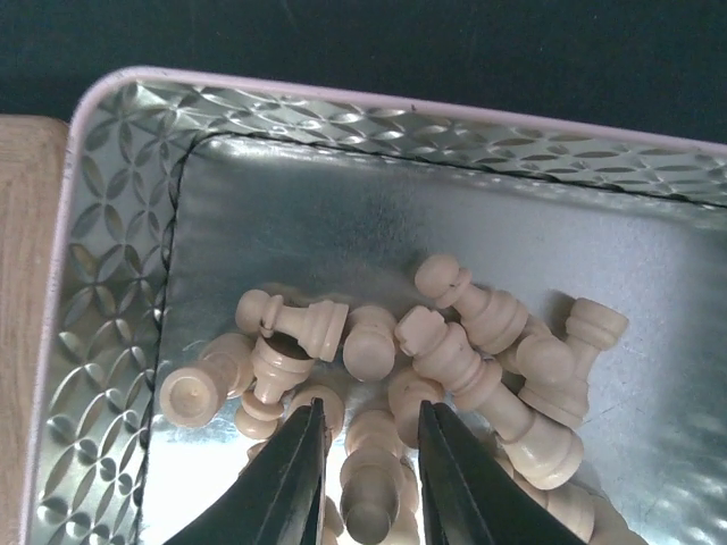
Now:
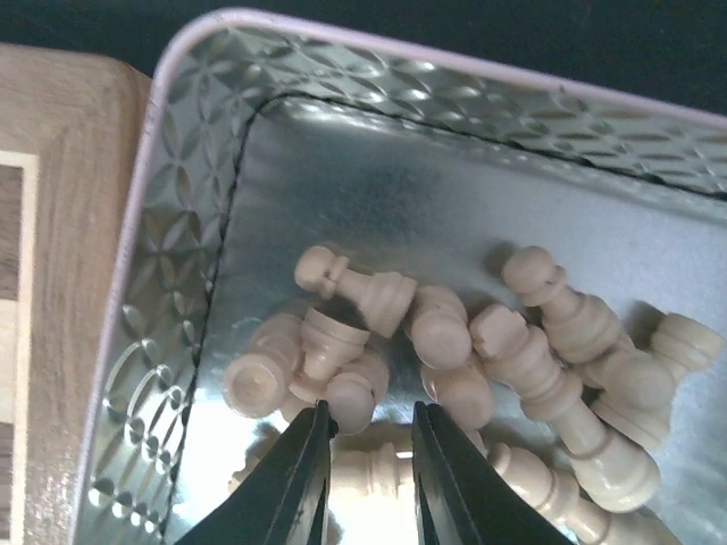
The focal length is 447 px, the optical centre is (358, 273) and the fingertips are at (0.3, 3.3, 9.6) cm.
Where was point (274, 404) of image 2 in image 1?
[210, 413]
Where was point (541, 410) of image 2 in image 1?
[466, 400]
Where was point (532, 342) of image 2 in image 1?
[448, 337]
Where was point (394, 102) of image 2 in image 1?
[305, 132]
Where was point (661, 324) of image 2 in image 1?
[572, 309]
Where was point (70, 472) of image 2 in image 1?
[21, 494]
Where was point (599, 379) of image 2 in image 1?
[517, 366]
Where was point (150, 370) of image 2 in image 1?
[99, 394]
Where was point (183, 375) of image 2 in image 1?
[137, 399]
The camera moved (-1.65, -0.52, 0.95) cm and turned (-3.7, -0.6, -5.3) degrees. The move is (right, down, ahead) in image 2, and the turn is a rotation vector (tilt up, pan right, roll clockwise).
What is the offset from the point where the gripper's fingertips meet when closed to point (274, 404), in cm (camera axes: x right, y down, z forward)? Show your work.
Match in image 1: (210, 413)
Lens distortion: small
Without the rotation = (210, 413) rotated by (3.7, 0.6, 5.3) degrees = (207, 368)
Shift in x = 207 - 274 = -67 px
Pixels from centre = 207 - 358 = -151 px
Depth = (focal length * move right - pixels from centre * move ahead) / shift = (447 * (-1.65) - (-151) * 0.95) / (-67) = (-737.55 - (-143.45)) / (-67) = -594.1 / (-67) = 8.9 cm
Right of the camera = (x - centre x) * depth / focal length = (274 - 358) * 8.9 / 447 = -1.7 cm
Down from the camera = (y - centre y) * depth / focal length = (404 - 273) * 8.9 / 447 = 2.6 cm
From the fingertips = (right, down, depth) - fingertips = (-1.7, 2.6, 8.9) - (0.3, 3.3, 9.6) = (-2.0, -0.7, -0.7) cm
Would closing now pinch that exact spot? yes
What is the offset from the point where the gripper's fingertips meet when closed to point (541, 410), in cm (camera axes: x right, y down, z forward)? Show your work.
Match in image 1: (466, 400)
Lens distortion: small
Without the rotation = (466, 400) rotated by (3.7, 0.6, 5.3) degrees = (458, 379)
Shift in x = 458 - 541 = -83 px
Pixels from centre = 458 - 358 = 100 px
Depth = (focal length * move right - pixels from centre * move ahead) / shift = (447 * (-1.65) - 100 * 0.95) / (-83) = (-737.55 - 95) / (-83) = -832.55 / (-83) = 10.0 cm
Right of the camera = (x - centre x) * depth / focal length = (541 - 358) * 10.0 / 447 = 4.1 cm
Down from the camera = (y - centre y) * depth / focal length = (410 - 273) * 10.0 / 447 = 3.1 cm
From the fingertips = (right, down, depth) - fingertips = (4.1, 3.1, 10.0) - (0.3, 3.3, 9.6) = (3.8, -0.2, 0.4) cm
Would closing now pinch that exact spot? maybe
